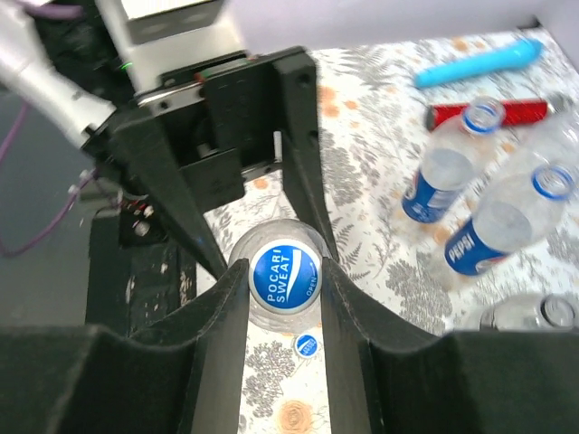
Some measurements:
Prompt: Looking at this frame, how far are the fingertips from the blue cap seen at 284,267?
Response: 12 mm

